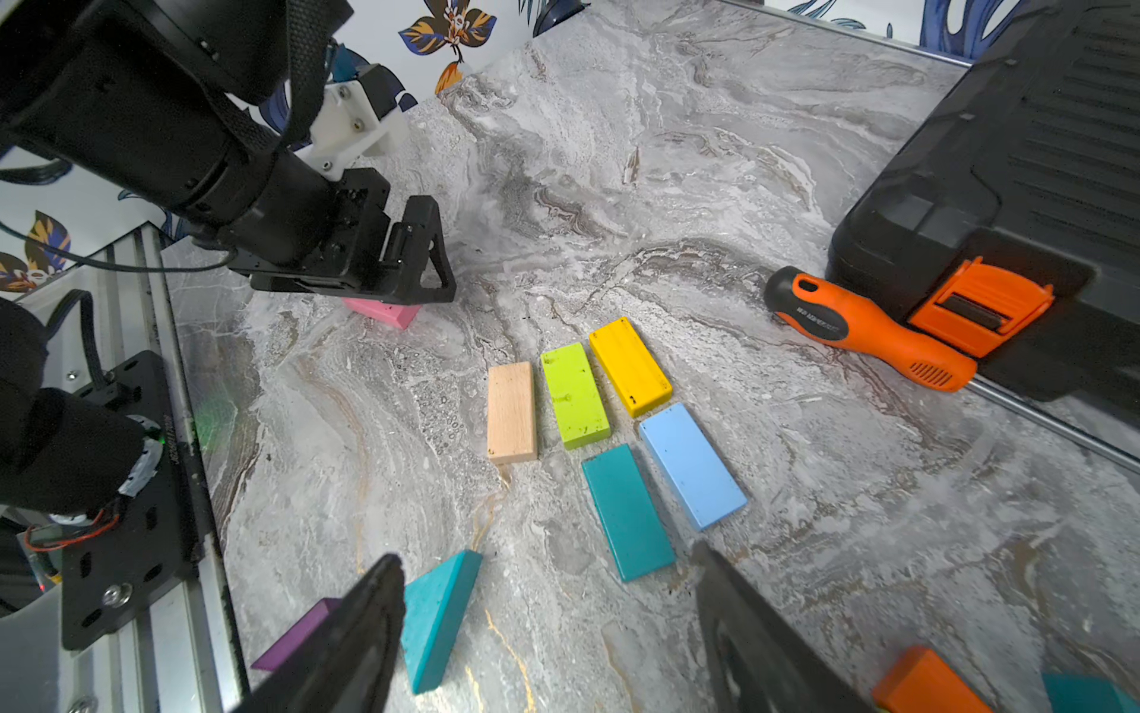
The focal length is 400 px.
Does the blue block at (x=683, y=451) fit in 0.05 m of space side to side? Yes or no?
yes
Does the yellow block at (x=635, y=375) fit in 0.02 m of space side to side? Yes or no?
no
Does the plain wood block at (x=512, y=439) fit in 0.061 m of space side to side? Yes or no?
yes
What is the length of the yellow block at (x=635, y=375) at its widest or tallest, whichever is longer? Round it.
0.06 m
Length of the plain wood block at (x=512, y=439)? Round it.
0.06 m
